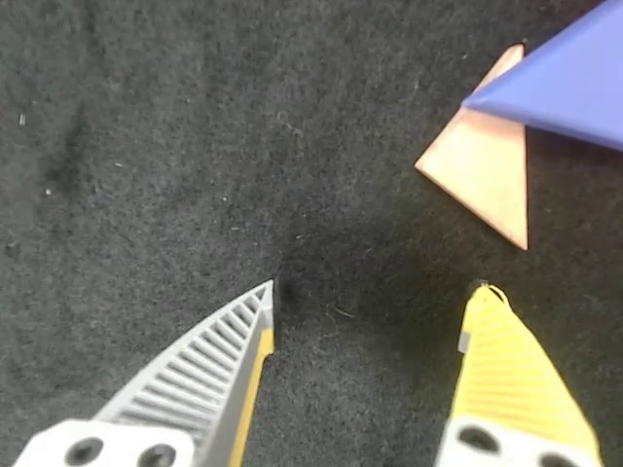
What's the range from the camera to the spot at (389, 107)? [centimeters] Number only. Answer: 11
What depth would a depth sensor at the camera report for the spot at (453, 191)? [centimeters] Number only. Answer: 11
the depth at the spot at (191, 314)? [centimeters] Number only. Answer: 13
I want to know how far the spot at (210, 183) is from the camera. [centimeters] Number only. Answer: 12
